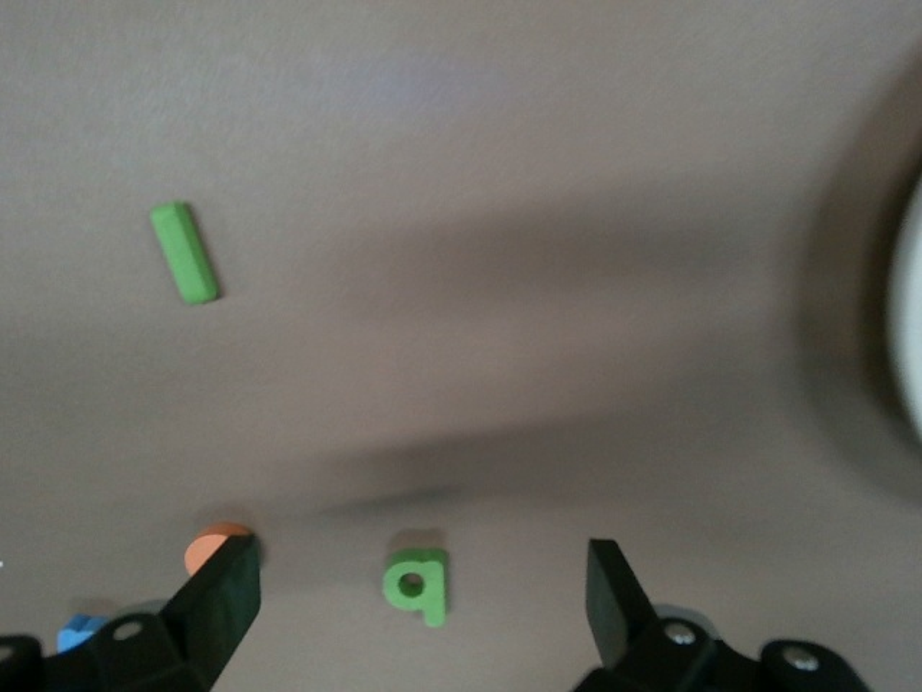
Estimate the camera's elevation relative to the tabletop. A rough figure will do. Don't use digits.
nineteen centimetres
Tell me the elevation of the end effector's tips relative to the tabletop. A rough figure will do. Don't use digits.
five centimetres
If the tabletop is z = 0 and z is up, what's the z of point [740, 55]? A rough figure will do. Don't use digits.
zero centimetres
